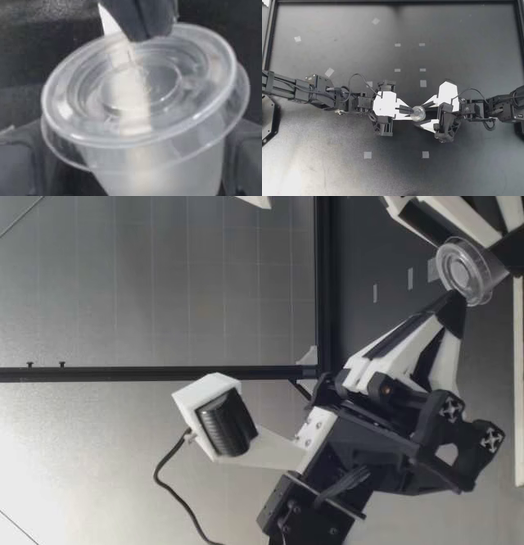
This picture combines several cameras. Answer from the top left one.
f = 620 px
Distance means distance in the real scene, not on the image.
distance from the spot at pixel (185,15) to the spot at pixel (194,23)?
About 0.4 centimeters.
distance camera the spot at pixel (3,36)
Close to 18.1 centimeters.
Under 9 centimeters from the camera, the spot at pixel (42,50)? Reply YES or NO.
NO
